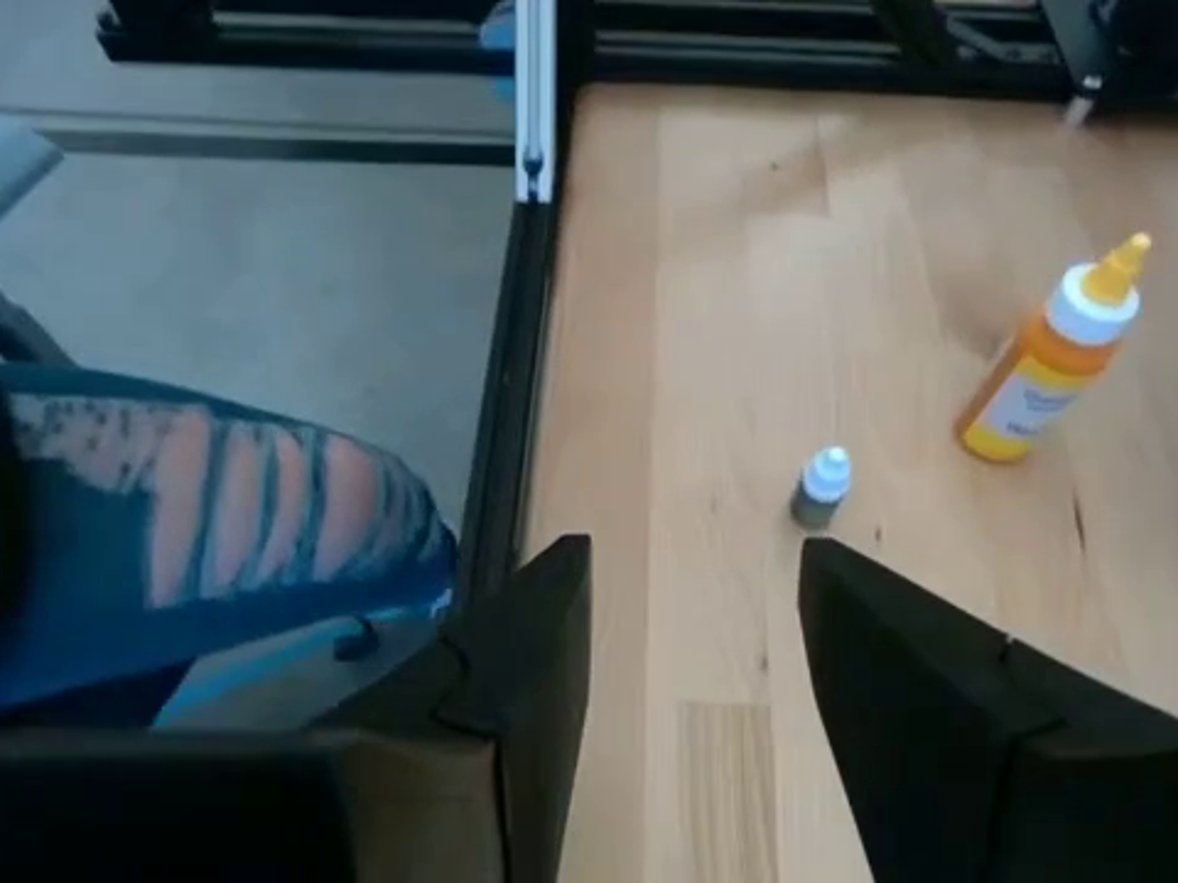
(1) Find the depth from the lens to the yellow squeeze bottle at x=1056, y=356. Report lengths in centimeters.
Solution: 29.4 centimeters.
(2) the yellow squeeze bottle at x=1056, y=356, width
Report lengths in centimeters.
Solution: 3.1 centimeters.
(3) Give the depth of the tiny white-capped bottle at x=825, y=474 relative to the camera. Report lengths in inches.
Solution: 12.0 inches.
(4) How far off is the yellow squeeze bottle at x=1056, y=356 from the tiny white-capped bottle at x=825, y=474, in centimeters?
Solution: 9.5 centimeters.
